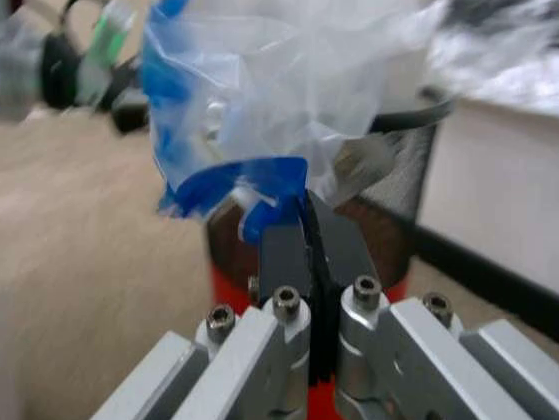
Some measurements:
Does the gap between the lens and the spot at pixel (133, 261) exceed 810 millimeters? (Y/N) N
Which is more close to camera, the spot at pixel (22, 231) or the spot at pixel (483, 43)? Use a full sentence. Of the spot at pixel (483, 43) and the spot at pixel (22, 231), the one nearer the lens is the spot at pixel (483, 43).
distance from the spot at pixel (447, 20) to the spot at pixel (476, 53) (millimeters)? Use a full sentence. In the real scene, the spot at pixel (447, 20) and the spot at pixel (476, 53) are separated by 57 millimeters, point to point.
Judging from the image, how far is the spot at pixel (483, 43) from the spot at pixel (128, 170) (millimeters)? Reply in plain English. Straight-line distance, the spot at pixel (483, 43) to the spot at pixel (128, 170): 968 millimeters.
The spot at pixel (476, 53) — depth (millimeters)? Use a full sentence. Looking through the camera, the spot at pixel (476, 53) is about 457 millimeters away.
